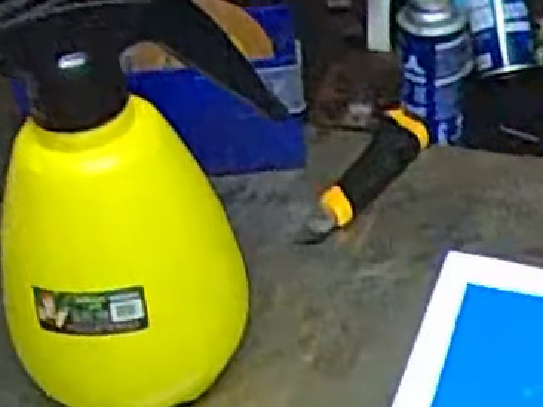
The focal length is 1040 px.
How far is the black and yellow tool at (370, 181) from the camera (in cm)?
79.4
